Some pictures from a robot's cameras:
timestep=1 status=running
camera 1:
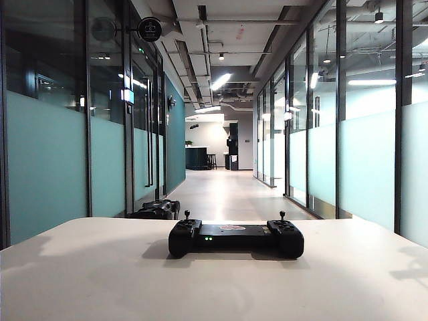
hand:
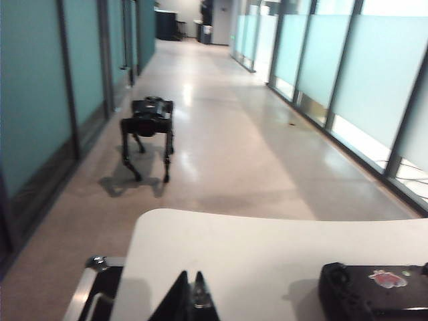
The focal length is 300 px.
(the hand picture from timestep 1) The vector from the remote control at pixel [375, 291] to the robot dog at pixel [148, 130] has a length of 1.7 m.
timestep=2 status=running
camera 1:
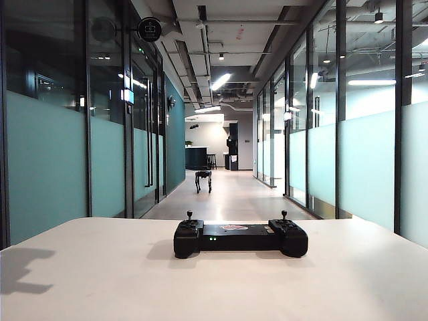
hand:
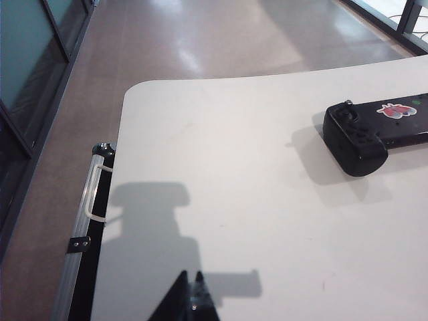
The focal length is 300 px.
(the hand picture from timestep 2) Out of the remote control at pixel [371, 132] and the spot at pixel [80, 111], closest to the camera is the remote control at pixel [371, 132].
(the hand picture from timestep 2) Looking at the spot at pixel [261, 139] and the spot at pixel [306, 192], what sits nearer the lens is the spot at pixel [306, 192].
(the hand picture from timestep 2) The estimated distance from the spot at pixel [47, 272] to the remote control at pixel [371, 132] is 1.1 m.
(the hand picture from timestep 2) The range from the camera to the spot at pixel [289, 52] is 2.1 m.
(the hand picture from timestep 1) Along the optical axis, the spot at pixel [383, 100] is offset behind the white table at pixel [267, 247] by 1.9 m.
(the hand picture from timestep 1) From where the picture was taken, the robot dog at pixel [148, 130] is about 1.9 m away.
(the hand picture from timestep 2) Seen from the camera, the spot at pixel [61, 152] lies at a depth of 1.5 m.
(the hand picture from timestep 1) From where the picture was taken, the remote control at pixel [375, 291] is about 0.4 m away.
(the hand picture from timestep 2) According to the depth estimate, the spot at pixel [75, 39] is 2.4 m from the camera.
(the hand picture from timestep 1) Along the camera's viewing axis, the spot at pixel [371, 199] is 2.1 m out.
